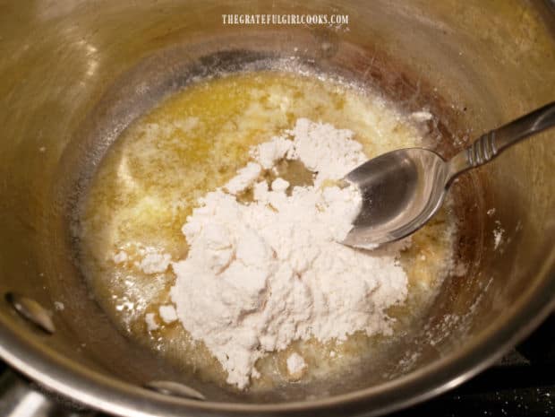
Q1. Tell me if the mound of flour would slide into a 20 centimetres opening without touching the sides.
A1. Yes.

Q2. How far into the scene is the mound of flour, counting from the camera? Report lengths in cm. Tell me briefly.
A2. 23.4 centimetres.

